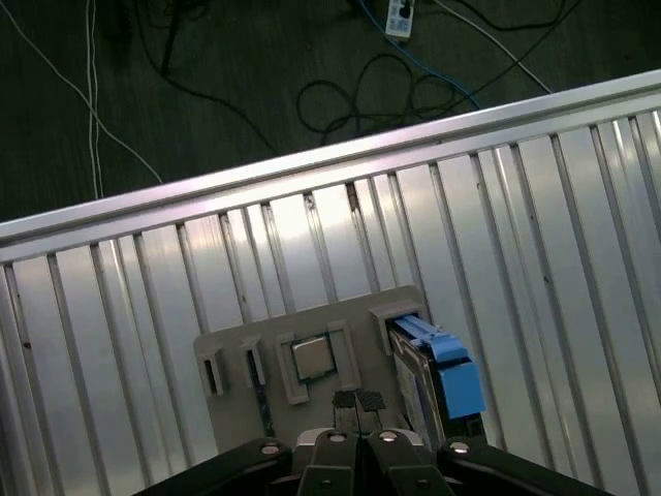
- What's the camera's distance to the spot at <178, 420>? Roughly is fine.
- 37 centimetres.
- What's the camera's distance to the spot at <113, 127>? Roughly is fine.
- 119 centimetres.
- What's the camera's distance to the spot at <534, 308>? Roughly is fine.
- 38 centimetres.
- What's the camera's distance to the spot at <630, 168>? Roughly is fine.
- 39 centimetres.
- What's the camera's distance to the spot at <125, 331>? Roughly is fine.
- 37 centimetres.
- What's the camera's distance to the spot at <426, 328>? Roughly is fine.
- 27 centimetres.
